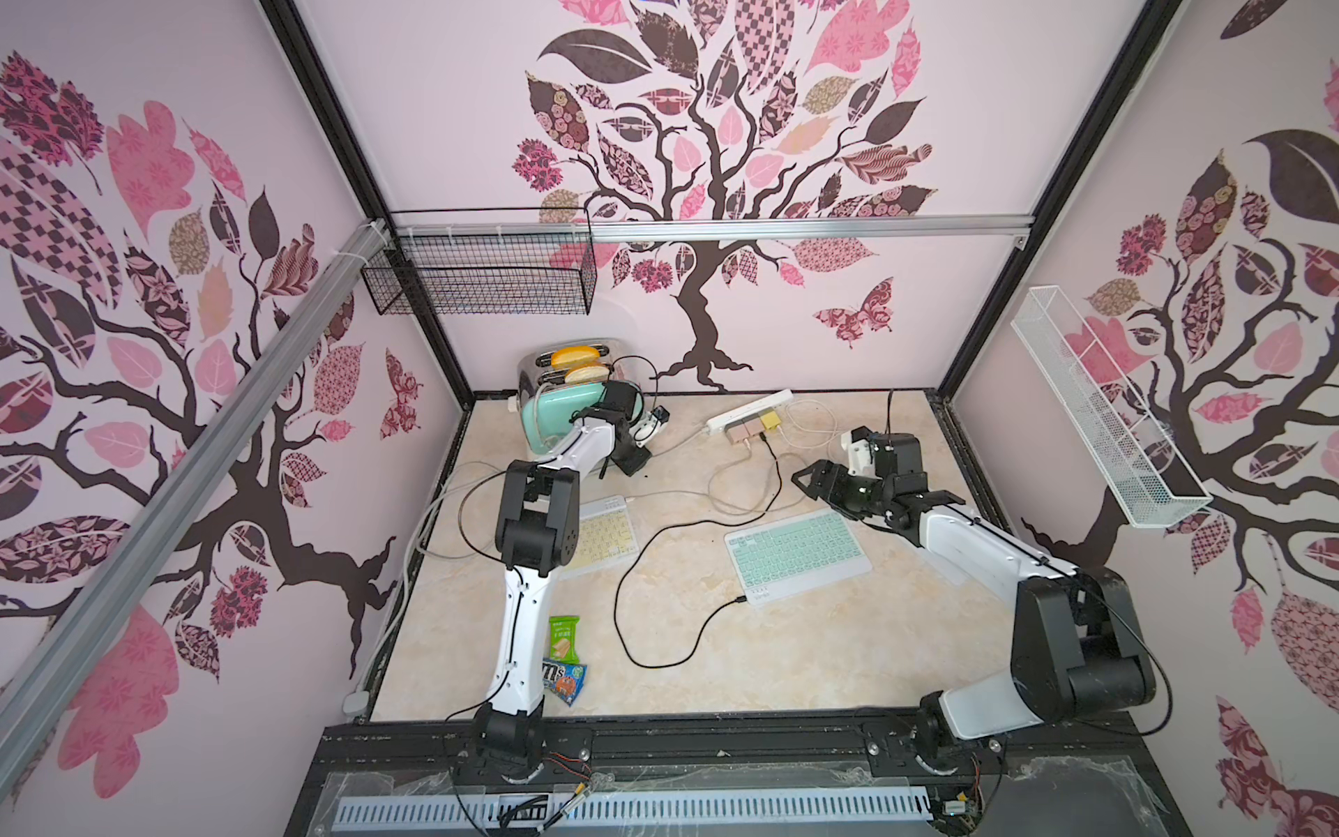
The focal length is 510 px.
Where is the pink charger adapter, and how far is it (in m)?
(739, 434), 1.131 m
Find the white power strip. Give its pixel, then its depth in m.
(715, 426), 1.130 m
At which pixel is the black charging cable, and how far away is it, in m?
(769, 448), 1.130 m
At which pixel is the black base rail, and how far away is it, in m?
(851, 747), 0.762 m
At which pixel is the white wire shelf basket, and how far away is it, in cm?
(1150, 478), 67.7 cm
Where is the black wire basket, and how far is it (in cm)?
(525, 261), 95.7 cm
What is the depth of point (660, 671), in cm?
83.2
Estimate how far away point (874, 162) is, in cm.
87.6
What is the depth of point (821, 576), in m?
0.94
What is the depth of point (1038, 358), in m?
0.90
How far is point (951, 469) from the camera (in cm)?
109.4
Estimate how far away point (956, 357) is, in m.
1.19
